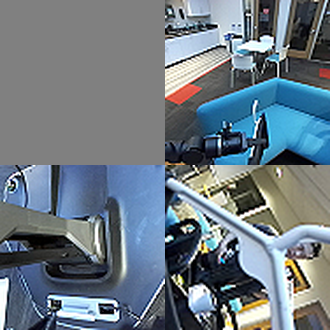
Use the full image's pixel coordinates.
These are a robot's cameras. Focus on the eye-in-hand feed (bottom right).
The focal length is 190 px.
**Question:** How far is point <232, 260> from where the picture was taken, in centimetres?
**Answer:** 138.0 cm

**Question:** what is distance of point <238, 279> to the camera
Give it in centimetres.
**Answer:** 151.0 cm

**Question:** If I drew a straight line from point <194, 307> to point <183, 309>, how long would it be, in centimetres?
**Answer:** 6.6 cm

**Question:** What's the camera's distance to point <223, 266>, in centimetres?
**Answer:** 139.1 cm

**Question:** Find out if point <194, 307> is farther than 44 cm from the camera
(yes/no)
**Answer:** Yes

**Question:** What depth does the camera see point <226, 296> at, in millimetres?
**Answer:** 1471 mm

